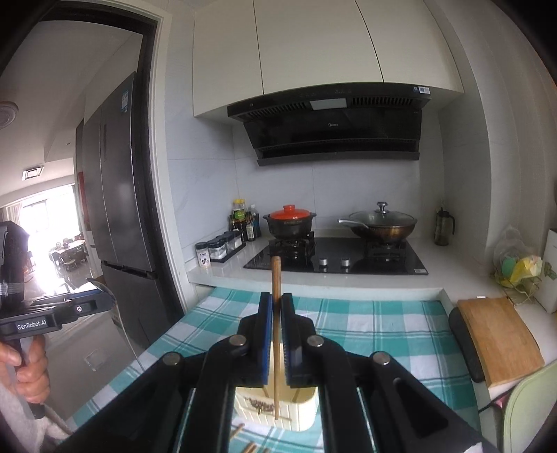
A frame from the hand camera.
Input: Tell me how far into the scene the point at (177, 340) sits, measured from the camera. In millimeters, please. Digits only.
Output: 558
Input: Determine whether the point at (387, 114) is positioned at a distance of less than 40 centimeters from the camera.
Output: No
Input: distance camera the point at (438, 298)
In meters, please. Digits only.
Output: 0.555
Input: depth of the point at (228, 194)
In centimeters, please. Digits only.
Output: 124.1
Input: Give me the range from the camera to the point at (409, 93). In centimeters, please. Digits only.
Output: 56.1
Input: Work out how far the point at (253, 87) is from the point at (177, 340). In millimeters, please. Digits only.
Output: 1010
